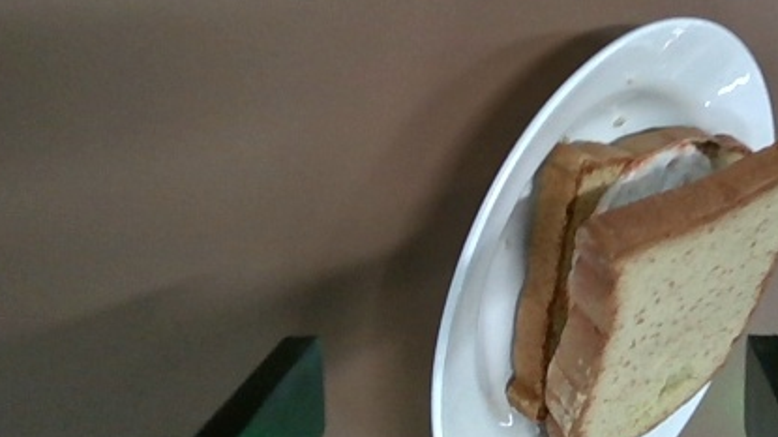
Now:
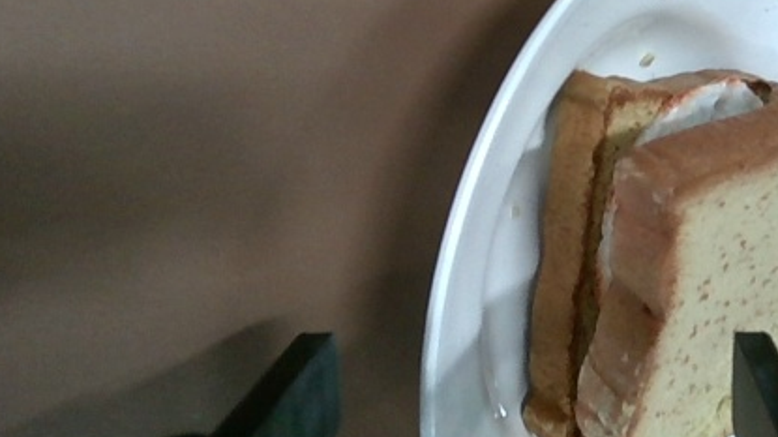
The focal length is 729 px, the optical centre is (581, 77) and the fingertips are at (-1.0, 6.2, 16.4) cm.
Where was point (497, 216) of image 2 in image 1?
[494, 250]
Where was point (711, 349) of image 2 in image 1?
[648, 356]
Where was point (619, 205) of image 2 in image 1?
[579, 257]
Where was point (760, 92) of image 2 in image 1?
[709, 151]
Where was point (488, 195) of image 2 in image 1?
[486, 244]
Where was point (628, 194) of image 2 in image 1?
[584, 252]
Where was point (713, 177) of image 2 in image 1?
[645, 244]
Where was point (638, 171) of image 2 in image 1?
[590, 239]
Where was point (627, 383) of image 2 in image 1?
[580, 379]
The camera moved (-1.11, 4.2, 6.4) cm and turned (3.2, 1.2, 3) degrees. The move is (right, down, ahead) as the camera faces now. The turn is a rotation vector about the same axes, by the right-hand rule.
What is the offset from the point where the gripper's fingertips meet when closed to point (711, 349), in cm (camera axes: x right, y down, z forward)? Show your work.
Same point in image 1: (648, 356)
Lens distortion: small
Corrected for the turn = (648, 356) rotated by (-3.2, -1.2, -3) degrees = (650, 400)
Disparity in x = 650 - 711 = -61 px
Pixels from centre = 650 - 581 = 69 px
Depth = (focal length × move right - pixels from centre × move ahead) / disparity = (729 × (-1.11) - 69 × 6.4) / (-61) = (-809.19 - 441.6) / (-61) = -1250.79 / (-61) = 20.5 cm
Right of the camera = (x - centre x) × depth / focal length = (711 - 581) × 20.5 / 729 = 3.7 cm
Down from the camera = (y - centre y) × depth / focal length = (349 - 77) × 20.5 / 729 = 7.6 cm
From the fingertips = (right, down, depth) - fingertips = (3.7, 7.6, 20.5) - (-1.0, 6.2, 16.4) = (4.7, 1.4, 4.1) cm
Between the fingers? no
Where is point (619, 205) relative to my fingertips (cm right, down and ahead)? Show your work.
Same point in image 1: (579, 257)
Lens distortion: small
Corrected for the turn = (579, 257) rotated by (-3.2, -1.2, -3) degrees = (574, 301)
Disparity in y = 301 - 205 = 96 px
Pixels from centre = 301 - 77 = 224 px
Depth = (focal length × move down - pixels from centre × move ahead) / disparity = (729 × 4.2 - 224 × 6.4) / 96 = (3061.8 - 1433.6) / 96 = 1628.2 / 96 = 17.0 cm
Right of the camera = (x - centre x) × depth / focal length = (619 - 581) × 17.0 / 729 = 0.9 cm
Down from the camera = (y - centre y) × depth / focal length = (205 - 77) × 17.0 / 729 = 3.0 cm
From the fingertips = (right, down, depth) - fingertips = (0.9, 3.0, 17.0) - (-1.0, 6.2, 16.4) = (1.9, -3.2, 0.6) cm
Between the fingers? no
